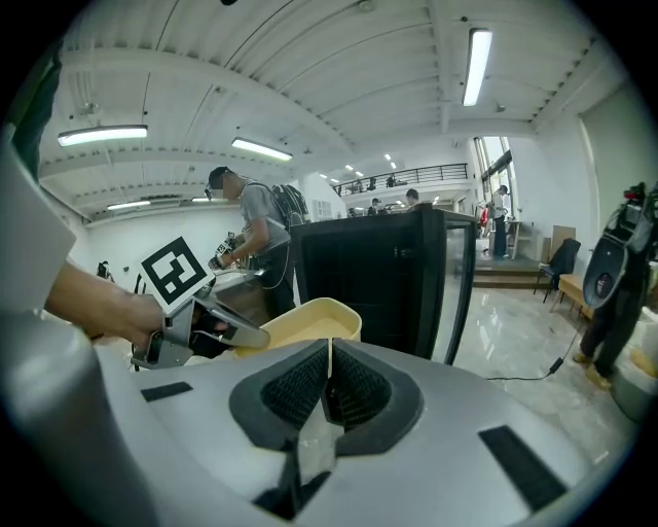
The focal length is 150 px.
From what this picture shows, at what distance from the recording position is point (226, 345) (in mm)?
167

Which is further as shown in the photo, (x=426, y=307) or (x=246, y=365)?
(x=426, y=307)

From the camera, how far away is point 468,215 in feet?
1.203

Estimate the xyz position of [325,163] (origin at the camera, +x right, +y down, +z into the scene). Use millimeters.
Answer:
(-113, -2499, 3505)

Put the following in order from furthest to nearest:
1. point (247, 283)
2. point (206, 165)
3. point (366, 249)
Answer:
point (206, 165), point (247, 283), point (366, 249)

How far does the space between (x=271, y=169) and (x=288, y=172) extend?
18.82 inches

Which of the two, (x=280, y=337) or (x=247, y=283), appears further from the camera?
(x=247, y=283)

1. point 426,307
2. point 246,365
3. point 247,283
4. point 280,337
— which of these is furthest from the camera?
point 247,283

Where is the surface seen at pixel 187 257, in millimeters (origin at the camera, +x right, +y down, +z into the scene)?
(-146, -5, 126)

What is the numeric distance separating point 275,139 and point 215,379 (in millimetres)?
3540

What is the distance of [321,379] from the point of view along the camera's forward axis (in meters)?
0.092

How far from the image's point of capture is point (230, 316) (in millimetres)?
173

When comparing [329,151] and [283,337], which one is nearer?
[283,337]

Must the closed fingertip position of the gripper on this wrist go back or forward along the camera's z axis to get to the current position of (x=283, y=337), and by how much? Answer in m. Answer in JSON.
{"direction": "forward", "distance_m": 0.120}

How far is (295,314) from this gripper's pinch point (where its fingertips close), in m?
0.142

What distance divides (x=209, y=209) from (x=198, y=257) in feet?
18.353

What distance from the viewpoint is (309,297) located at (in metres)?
0.493

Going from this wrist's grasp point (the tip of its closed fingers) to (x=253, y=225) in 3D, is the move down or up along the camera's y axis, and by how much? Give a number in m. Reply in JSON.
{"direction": "up", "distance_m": 0.294}

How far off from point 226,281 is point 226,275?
0.670 ft

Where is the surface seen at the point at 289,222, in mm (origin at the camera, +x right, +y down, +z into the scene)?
(-309, -306, 1145)

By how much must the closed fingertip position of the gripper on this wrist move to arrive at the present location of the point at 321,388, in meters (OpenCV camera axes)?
(0.001, 0.035, -0.015)

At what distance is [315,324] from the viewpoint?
254 millimetres

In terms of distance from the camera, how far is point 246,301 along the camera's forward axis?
109.4 cm

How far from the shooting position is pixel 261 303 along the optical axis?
1210 millimetres

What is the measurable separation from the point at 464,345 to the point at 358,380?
166.2cm

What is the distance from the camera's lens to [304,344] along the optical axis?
0.097 meters

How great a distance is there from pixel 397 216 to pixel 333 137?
307.6 cm
